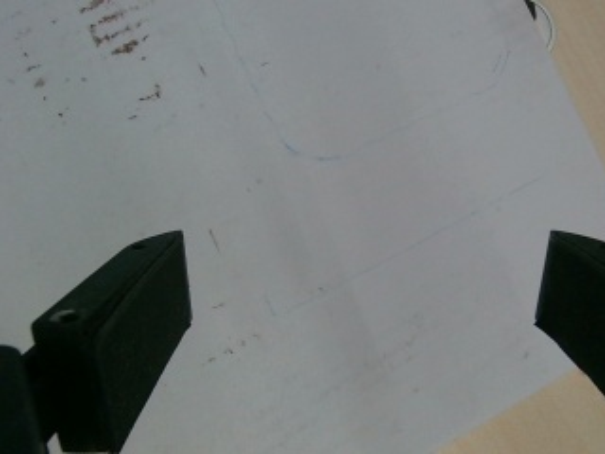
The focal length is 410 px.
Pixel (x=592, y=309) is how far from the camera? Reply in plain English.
7.6 cm, roughly.
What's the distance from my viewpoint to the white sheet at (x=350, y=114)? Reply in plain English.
26.7 cm.
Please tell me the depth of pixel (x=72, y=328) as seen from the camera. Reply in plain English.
6.3 cm or so.
